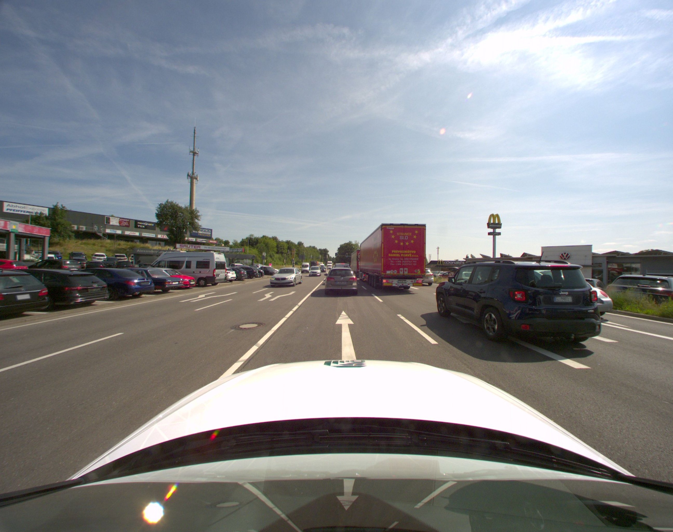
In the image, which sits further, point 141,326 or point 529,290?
point 141,326

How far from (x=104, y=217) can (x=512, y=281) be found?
89.4 meters

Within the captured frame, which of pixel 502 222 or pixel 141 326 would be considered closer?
pixel 141 326

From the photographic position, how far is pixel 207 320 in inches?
283

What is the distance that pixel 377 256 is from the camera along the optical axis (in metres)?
15.7

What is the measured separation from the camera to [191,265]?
19317mm

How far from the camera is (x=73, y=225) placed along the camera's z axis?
199ft

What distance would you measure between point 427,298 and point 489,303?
22.9 ft

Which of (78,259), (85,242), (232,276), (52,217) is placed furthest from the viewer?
(85,242)

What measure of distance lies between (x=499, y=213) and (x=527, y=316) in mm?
58274

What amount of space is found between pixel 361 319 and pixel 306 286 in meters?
12.2

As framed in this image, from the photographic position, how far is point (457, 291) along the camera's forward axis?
21.4 feet

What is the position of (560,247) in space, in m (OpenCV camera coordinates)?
(26.03, -2.01, 29.88)

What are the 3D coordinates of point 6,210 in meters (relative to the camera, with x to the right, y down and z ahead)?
(-69.94, -11.22, 52.63)

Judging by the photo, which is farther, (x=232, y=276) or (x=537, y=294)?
(x=232, y=276)

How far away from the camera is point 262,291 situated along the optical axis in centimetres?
1573

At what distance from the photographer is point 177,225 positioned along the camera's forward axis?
61.5 m

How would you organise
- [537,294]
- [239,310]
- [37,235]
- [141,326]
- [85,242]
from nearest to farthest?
1. [537,294]
2. [141,326]
3. [239,310]
4. [37,235]
5. [85,242]

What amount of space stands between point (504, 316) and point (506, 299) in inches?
12.4

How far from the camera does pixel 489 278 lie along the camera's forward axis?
5.34 m

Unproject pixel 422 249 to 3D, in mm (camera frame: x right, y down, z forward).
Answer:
(5405, -1009, 16767)

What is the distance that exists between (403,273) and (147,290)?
13.6m

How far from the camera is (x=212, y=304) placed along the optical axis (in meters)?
10.4
